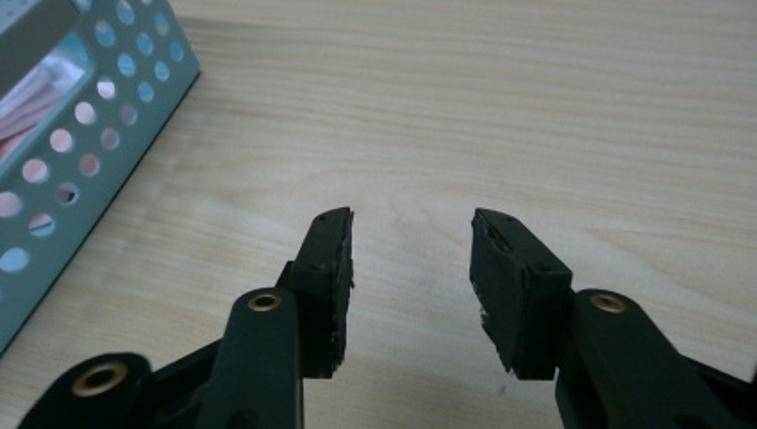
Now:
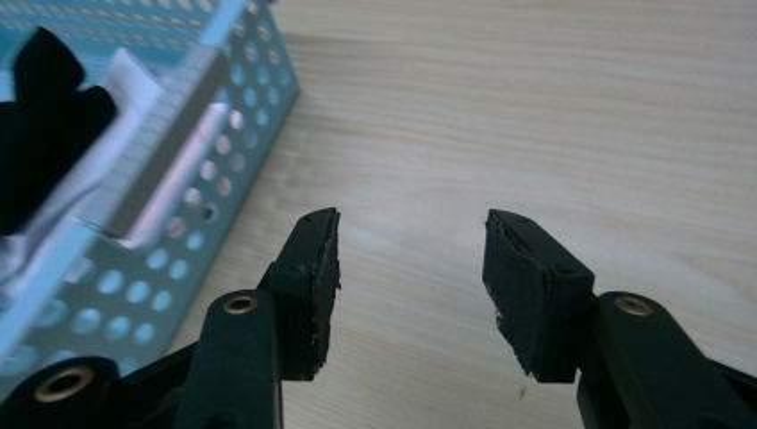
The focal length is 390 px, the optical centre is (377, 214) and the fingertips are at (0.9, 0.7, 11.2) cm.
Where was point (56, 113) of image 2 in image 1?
out of view
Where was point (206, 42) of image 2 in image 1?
out of view
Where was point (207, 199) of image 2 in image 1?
[62, 176]
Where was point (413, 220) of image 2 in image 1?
[314, 203]
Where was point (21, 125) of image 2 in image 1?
out of view
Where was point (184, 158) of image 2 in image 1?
[20, 118]
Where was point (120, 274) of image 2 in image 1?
out of view
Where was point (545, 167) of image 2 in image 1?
[456, 145]
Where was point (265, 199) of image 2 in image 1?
[148, 184]
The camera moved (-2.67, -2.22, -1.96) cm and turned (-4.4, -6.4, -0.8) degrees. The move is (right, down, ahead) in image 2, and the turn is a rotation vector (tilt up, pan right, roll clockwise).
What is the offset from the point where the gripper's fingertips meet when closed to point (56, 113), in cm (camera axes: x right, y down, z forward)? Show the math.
In image 1: out of view, so can't triangulate
Depth: about 20.2 cm
Right of the camera: about -16.9 cm
Down from the camera: about -5.3 cm
Offset = (right, down, depth) - fingertips = (-16.9, -5.3, 20.2) - (0.9, 0.7, 11.2) = (-17.8, -6.0, 9.0) cm
Between the fingers? no
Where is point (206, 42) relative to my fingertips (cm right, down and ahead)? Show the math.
In image 1: out of view, so can't triangulate
Depth: about 15.1 cm
Right of the camera = (x - centre x) * depth / focal length = (206 - 377) * 15.1 / 390 = -6.6 cm
Down from the camera = (y - centre y) * depth / focal length = (42 - 214) * 15.1 / 390 = -6.7 cm
Offset = (right, down, depth) - fingertips = (-6.6, -6.7, 15.1) - (0.9, 0.7, 11.2) = (-7.5, -7.4, 3.9) cm
Between the fingers? no
